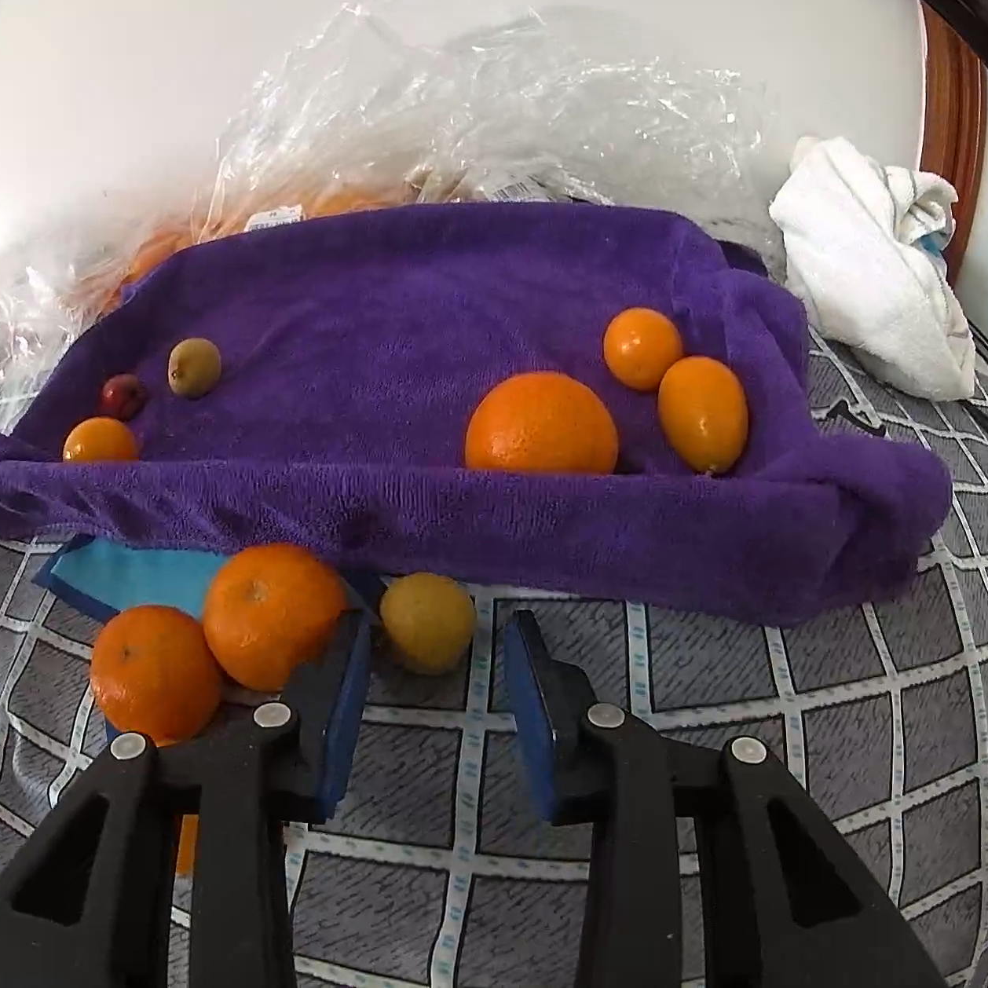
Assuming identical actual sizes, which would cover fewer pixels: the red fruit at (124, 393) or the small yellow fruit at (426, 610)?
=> the red fruit
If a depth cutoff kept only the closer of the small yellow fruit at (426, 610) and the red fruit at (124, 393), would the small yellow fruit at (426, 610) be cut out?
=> no
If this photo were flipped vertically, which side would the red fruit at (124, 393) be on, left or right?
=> left
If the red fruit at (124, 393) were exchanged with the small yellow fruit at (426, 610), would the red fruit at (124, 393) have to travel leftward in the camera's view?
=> no
